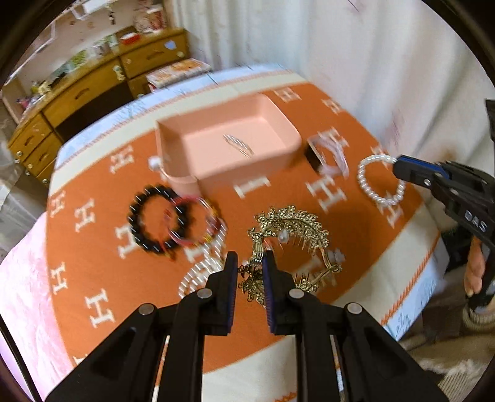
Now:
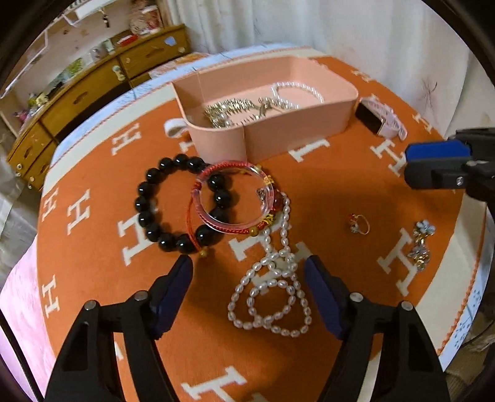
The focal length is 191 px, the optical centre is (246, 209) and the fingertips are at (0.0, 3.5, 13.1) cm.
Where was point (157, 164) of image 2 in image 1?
[143, 189]
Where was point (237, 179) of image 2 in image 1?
[194, 207]
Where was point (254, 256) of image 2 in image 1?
[198, 260]
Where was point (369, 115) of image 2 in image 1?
[313, 155]
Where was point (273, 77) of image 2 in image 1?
[242, 113]
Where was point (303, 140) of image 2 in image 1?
[246, 180]
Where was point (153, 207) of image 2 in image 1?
[139, 221]
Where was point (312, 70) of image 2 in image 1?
[273, 112]
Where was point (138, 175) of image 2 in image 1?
[129, 194]
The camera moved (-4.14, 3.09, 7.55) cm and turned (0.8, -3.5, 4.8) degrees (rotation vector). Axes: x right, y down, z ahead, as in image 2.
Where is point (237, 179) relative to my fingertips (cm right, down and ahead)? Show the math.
In image 1: (194, 207)
Lens distortion: small
Without the rotation = (194, 207) rotated by (-0.8, 3.5, -4.8) degrees = (206, 213)
Shift in y = 213 - 179 = 34 px
Pixels from centre = 213 - 209 = 4 px
Depth = (focal length * move down - pixels from centre * move ahead) / shift = (191 * 3.09 - 4 * 7.55) / 34 = (590.19 - 30.2) / 34 = 559.99 / 34 = 16.5 cm
Right of the camera = (x - centre x) * depth / focal length = (237 - 246) * 16.5 / 191 = -0.8 cm
Down from the camera = (y - centre y) * depth / focal length = (179 - 209) * 16.5 / 191 = -2.6 cm
From the fingertips = (right, down, depth) - fingertips = (-0.8, -2.6, 16.5) - (0.0, 3.5, 13.1) = (-0.8, -6.1, 3.4) cm
If I closed now, would that point be between the fingertips? no
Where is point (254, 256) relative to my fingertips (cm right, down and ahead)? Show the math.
In image 1: (198, 260)
Lens distortion: too large to triangulate
Depth: about 13.1 cm
Right of the camera = (x - centre x) * depth / focal length = (254 - 246) * 13.1 / 191 = 0.5 cm
Down from the camera = (y - centre y) * depth / focal length = (256 - 209) * 13.1 / 191 = 3.2 cm
From the fingertips = (right, down, depth) - fingertips = (0.5, 3.2, 13.1) - (0.0, 3.5, 13.1) = (0.5, -0.3, 0.0) cm
If I closed now, would that point be between the fingertips? yes
